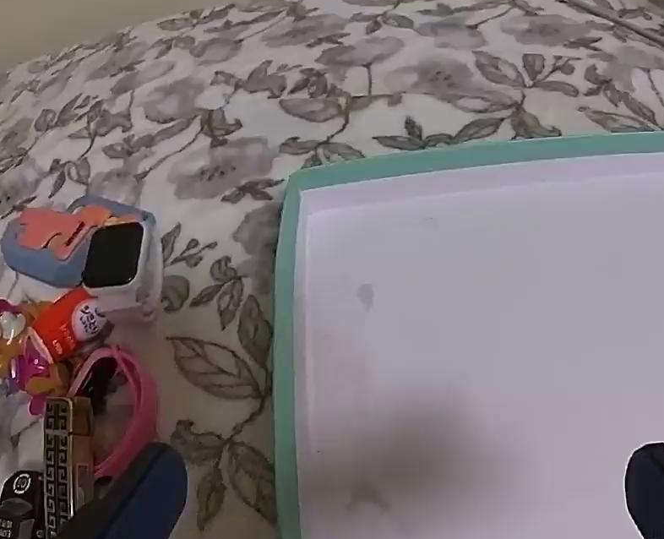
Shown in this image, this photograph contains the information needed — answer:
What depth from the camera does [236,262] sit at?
0.28 metres

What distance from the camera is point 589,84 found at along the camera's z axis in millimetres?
324

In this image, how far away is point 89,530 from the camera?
0.07 meters

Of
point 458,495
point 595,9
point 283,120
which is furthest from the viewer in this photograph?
point 595,9

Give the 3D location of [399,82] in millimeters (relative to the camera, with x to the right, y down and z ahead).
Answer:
(45, -135, 355)

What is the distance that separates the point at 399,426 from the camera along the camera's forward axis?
0.672ft

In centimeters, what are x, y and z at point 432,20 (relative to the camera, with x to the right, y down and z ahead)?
(8.1, -21.9, 41.2)

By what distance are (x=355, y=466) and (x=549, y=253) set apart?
13.9 cm

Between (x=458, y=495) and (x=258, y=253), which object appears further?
(x=258, y=253)

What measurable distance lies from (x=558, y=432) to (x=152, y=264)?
0.696 feet

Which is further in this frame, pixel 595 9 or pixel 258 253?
pixel 595 9

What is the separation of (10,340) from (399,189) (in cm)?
23.0

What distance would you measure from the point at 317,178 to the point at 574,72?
219mm

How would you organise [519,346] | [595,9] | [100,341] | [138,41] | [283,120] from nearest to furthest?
[519,346]
[100,341]
[283,120]
[595,9]
[138,41]

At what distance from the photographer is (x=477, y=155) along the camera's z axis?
26.2 centimetres

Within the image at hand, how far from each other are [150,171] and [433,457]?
10.69 inches

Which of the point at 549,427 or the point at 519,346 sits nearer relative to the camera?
the point at 549,427

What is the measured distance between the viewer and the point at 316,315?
24.5cm

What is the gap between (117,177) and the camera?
354 millimetres

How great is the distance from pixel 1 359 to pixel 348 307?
19.5cm

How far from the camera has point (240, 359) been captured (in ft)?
0.80

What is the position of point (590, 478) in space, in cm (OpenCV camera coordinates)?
(10.0, 8.2, 17.3)

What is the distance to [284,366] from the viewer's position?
21.1cm
